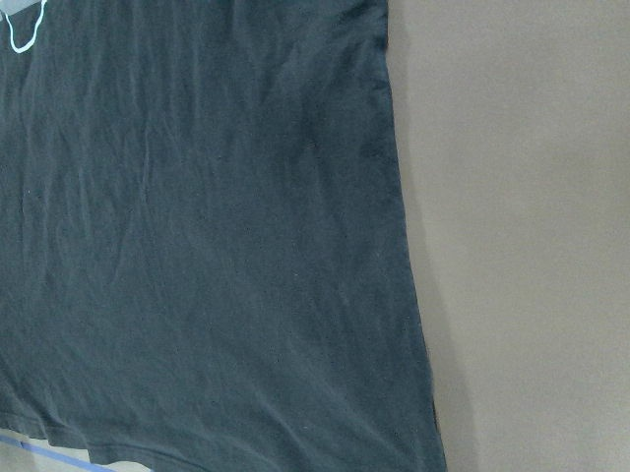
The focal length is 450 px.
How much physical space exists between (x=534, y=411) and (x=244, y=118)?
0.229m

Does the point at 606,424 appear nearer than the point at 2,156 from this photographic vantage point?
Yes

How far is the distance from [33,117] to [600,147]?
0.394 meters

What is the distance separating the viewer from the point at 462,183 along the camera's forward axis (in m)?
0.227

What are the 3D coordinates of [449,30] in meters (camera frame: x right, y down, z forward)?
(0.063, -0.096, 0.214)

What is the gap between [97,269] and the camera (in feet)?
1.224

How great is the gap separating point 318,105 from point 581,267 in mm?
154

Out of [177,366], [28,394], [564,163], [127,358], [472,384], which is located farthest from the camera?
[28,394]

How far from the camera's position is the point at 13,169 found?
39.6 cm

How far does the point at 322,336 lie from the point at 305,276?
0.040 meters

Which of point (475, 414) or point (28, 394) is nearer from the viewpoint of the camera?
point (475, 414)

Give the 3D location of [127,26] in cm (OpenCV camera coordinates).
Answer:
(-12.4, -13.8, 29.9)

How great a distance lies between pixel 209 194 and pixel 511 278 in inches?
7.44

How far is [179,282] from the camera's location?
332mm

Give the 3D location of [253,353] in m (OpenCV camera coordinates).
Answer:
(-0.044, 0.083, 0.316)

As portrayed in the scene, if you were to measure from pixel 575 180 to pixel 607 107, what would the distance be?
0.107ft

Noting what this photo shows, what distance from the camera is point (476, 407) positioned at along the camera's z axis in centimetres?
25.2

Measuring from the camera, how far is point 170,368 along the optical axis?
1.183 ft

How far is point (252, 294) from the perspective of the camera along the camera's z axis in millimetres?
303

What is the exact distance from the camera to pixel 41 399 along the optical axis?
47.1 centimetres

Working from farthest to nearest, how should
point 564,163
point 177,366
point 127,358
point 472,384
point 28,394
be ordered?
1. point 28,394
2. point 127,358
3. point 177,366
4. point 472,384
5. point 564,163

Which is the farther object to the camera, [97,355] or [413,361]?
[97,355]

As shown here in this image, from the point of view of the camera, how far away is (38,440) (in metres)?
0.499
